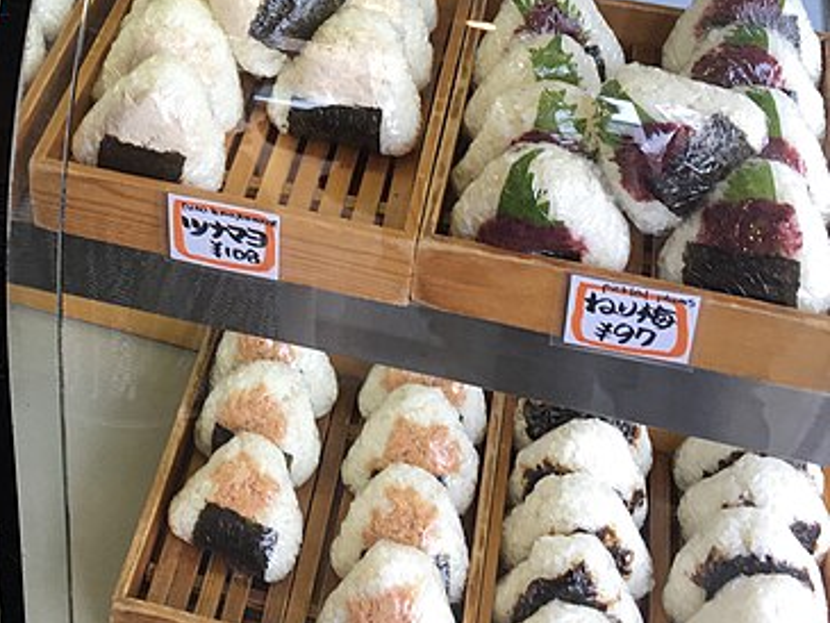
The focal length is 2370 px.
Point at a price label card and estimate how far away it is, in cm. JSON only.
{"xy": [631, 319], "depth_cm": 113.2}
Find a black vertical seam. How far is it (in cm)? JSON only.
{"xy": [1, 155], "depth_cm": 116.4}
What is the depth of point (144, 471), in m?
1.45
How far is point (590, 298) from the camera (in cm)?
113.4
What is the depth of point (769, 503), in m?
1.35
